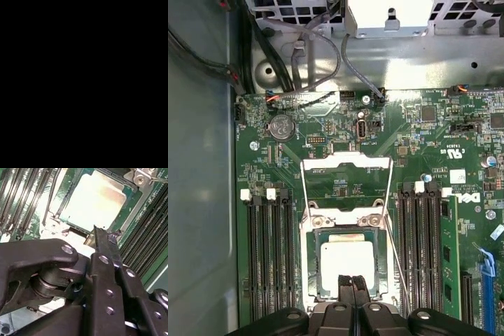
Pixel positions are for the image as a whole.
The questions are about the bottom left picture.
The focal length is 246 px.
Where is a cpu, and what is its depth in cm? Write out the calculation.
Position in the image: (95, 198)
Edges: (81, 227), (109, 178)
Apparent size = √((109 − 81)² + (227 − 178)²) = 56 px
Physical size ≈ 4.8 cm
Depth = focal length × physical size / apparent size = 246 × 4.8 / 56 = 21.1 cm
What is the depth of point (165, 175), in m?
0.202
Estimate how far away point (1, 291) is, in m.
0.072
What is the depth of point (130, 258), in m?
0.241
